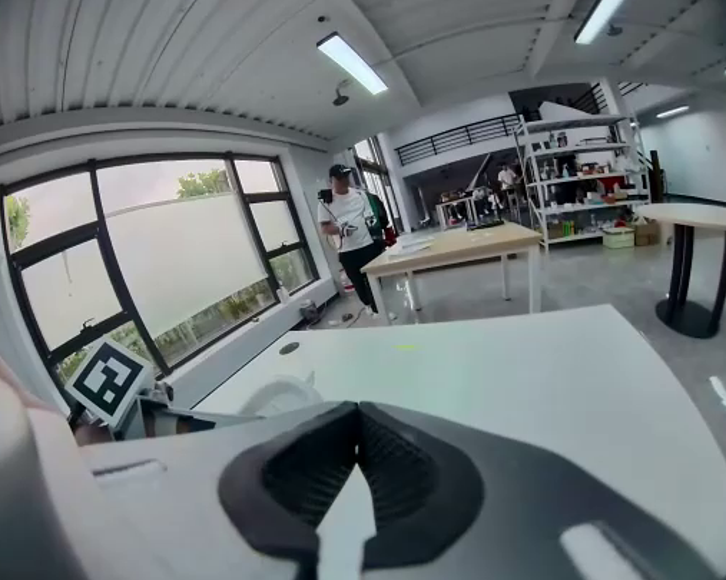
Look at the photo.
<question>What depth would a depth sensor at the camera report for the spot at pixel (257, 232) in meters? A rough figure will do.</question>
<answer>2.6 m</answer>
<question>For this image, determine the depth of the spot at pixel (245, 206). I need it in meters. A rough figure will do.</question>
<answer>2.5 m</answer>
<question>How far do you reckon the spot at pixel (216, 151) is from the spot at pixel (214, 175) in meters? A rough figure will do.</question>
<answer>0.3 m</answer>
